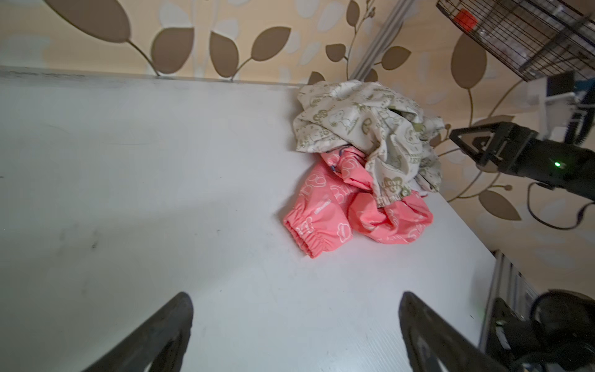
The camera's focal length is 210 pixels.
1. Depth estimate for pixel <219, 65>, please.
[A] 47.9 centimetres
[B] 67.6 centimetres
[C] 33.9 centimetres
A
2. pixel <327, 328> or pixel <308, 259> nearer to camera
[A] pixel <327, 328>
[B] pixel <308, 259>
A
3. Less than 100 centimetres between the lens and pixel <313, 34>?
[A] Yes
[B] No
A
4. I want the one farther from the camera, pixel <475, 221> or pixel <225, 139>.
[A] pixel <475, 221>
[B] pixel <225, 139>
A
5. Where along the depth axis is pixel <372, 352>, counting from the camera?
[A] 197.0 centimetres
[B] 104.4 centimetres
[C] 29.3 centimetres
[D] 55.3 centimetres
C
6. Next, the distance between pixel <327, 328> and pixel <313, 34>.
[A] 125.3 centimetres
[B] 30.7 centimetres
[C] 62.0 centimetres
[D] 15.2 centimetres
C
